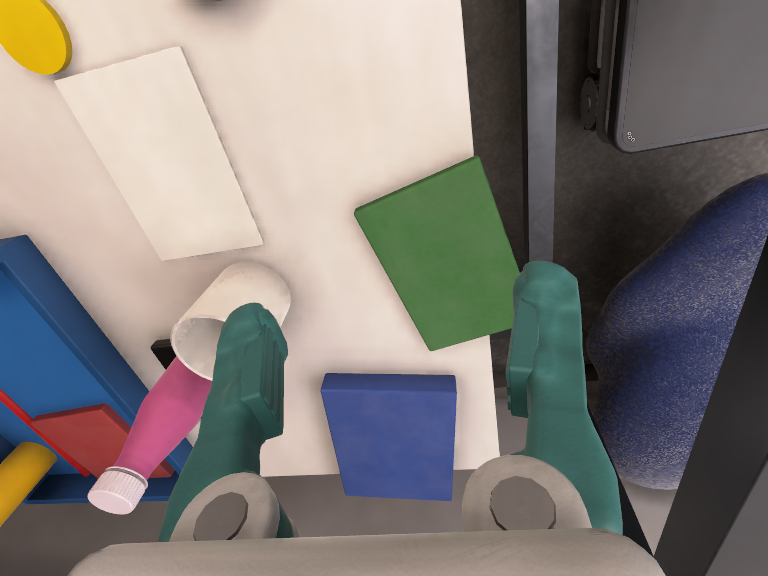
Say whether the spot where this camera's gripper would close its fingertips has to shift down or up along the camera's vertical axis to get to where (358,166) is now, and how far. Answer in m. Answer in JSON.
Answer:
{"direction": "up", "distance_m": 0.105}

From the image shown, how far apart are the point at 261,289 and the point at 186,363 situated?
8.9 centimetres

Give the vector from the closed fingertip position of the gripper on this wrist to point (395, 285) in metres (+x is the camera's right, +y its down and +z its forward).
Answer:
(0.008, -0.009, 0.236)

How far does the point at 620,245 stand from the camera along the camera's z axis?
1.11 meters

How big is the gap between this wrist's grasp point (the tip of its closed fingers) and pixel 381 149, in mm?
214

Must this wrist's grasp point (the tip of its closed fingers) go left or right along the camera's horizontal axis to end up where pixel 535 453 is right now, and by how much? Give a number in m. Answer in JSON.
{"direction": "right", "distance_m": 0.024}

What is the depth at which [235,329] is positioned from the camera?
11.3 cm

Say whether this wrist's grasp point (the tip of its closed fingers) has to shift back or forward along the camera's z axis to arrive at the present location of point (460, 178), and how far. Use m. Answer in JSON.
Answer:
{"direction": "forward", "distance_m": 0.176}

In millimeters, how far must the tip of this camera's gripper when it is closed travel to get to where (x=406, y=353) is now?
307

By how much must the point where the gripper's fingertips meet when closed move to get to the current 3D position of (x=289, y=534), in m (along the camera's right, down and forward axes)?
(-0.020, 0.039, -0.051)

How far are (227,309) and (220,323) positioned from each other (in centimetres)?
8.4

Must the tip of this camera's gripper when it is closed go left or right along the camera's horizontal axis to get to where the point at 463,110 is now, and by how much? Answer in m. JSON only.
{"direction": "right", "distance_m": 0.056}

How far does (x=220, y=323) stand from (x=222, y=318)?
0.296 feet

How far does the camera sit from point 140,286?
0.40 meters

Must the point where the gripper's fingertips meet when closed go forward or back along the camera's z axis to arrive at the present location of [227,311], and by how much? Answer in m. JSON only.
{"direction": "forward", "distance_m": 0.183}

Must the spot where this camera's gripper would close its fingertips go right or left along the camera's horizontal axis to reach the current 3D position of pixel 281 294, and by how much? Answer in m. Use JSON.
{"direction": "left", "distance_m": 0.100}

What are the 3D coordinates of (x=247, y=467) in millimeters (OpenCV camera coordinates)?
(-29, 38, 83)

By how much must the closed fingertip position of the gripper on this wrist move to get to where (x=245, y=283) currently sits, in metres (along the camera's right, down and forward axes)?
(-0.125, -0.011, 0.217)

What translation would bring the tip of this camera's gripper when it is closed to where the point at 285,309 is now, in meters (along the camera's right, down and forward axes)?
(-0.098, 0.014, 0.250)

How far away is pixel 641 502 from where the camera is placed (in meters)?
1.03
